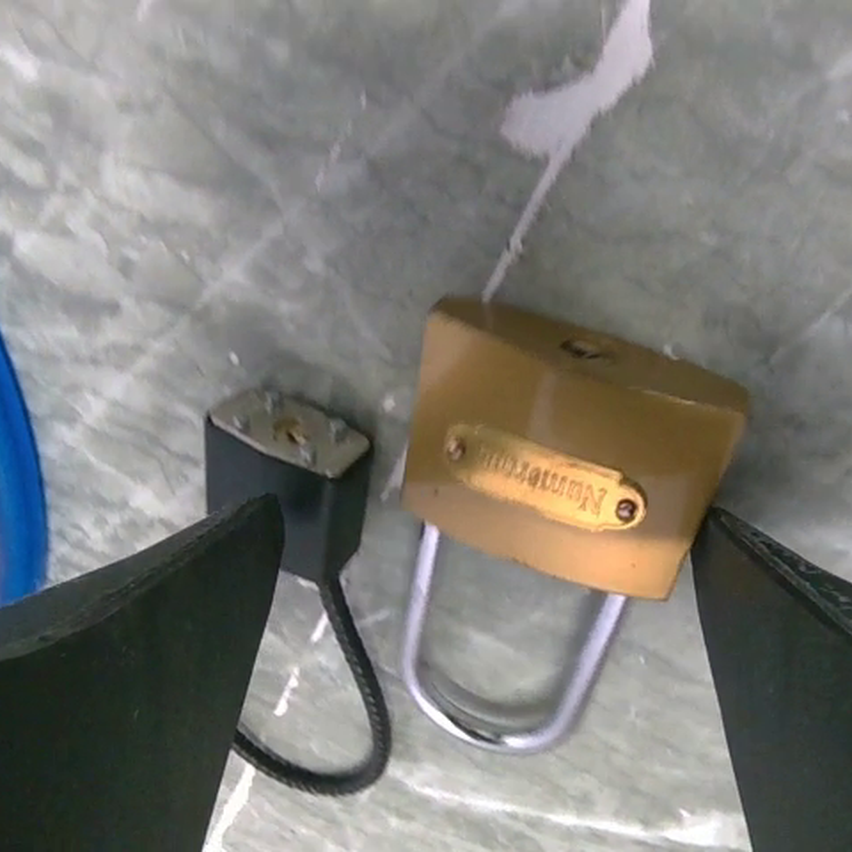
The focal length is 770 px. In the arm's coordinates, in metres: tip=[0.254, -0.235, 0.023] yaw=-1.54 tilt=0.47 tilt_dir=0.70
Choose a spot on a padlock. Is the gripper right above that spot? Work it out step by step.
Padlock: pixel (574, 430)
Spot straight below the gripper: (486, 520)
Gap right in the picture ≈ 0.018 m
Gap up in the picture ≈ 0.026 m
Picture right, in the arm's axes = (cos(yaw), sin(yaw)) = (cos(-1.54), sin(-1.54)) = (0.031, -1.000)
Picture up, in the arm's axes = (-sin(yaw), cos(yaw)) = (1.000, 0.031)
Move = gap right · picture right + gap up · picture up = 0.018 · (0.031, -1.000) + 0.026 · (1.000, 0.031) = (0.027, -0.017) m
Goal = tip + move = (0.254, -0.235) + (0.027, -0.017) = (0.281, -0.252) m
Length of the move = √(0.027² + (-0.017)²) = 0.032 m
Lined up (within 0.02 m)? 0.032 ≥ 0.02, so no
